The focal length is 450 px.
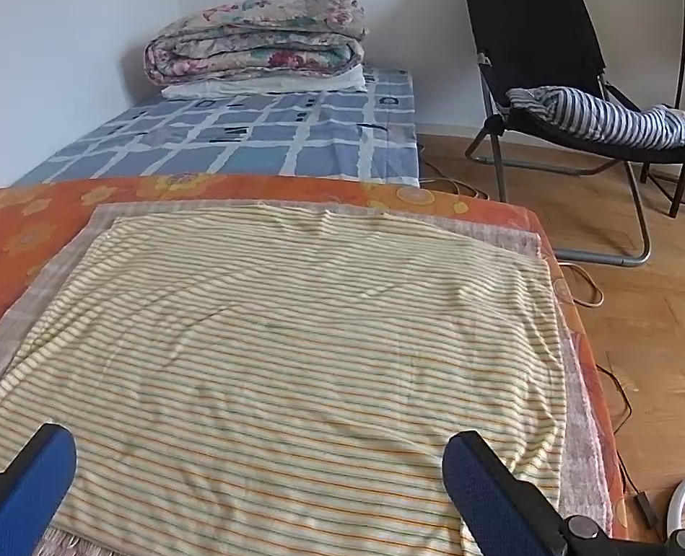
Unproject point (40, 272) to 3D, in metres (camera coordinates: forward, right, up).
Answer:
(0.504, -0.407, 0.011)

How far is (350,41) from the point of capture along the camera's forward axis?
126.9 cm

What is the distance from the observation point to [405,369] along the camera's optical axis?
15.77 inches

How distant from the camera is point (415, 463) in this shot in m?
0.318

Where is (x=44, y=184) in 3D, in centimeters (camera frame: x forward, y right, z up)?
(79.9, -64.1, 21.8)

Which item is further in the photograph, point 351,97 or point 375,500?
point 351,97

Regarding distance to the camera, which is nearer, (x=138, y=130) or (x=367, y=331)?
(x=367, y=331)

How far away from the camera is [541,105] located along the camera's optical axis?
994 mm

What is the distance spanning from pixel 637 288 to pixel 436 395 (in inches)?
39.38

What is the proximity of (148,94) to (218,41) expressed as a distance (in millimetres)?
442

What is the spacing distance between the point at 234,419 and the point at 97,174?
786mm

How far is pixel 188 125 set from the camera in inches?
43.38

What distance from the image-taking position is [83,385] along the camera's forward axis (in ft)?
1.177

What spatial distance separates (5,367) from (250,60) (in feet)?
4.112

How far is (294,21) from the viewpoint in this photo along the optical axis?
119.8cm

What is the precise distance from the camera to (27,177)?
3.064 feet

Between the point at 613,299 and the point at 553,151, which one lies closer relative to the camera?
the point at 613,299
